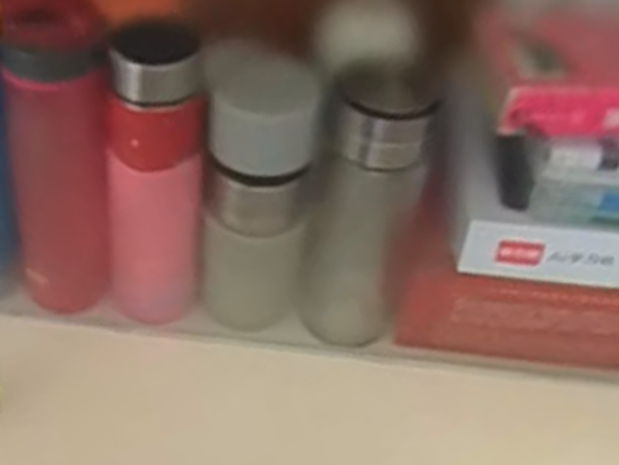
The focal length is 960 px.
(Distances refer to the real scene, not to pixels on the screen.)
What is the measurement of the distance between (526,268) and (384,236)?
0.091 m

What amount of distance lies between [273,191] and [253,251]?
0.054 m

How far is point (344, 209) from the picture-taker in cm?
64.2

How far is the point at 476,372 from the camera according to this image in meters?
0.691

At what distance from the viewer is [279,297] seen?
692mm

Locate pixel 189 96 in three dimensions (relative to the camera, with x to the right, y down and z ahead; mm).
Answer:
(-74, -84, 587)

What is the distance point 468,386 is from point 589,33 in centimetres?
24.4

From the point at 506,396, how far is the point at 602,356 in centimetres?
6.9

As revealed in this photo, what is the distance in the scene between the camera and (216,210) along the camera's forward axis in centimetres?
64.5

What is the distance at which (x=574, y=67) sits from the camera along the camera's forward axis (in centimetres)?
63.5

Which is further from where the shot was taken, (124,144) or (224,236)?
(224,236)

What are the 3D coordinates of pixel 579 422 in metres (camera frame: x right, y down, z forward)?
(0.179, 0.128, 0.676)

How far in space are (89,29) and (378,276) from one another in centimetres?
25.9

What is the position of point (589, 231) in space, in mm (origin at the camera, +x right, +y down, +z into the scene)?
(169, 0, 625)

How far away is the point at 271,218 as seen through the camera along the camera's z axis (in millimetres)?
647

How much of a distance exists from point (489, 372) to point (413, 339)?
56mm

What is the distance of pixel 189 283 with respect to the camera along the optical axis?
27.30 inches

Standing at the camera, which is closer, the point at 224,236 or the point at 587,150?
the point at 587,150

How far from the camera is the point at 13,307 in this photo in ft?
2.200

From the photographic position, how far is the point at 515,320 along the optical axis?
0.670 meters
